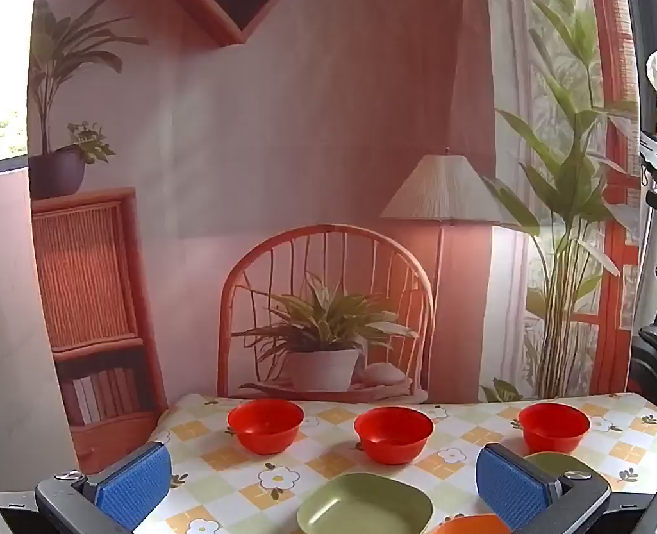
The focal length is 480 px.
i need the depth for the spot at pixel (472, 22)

~790 mm

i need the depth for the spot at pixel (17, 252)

~1084 mm

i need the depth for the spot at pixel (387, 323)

~902 mm

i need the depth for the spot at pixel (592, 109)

~853 mm

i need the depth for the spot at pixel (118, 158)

~751 mm

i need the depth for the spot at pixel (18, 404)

~1113 mm

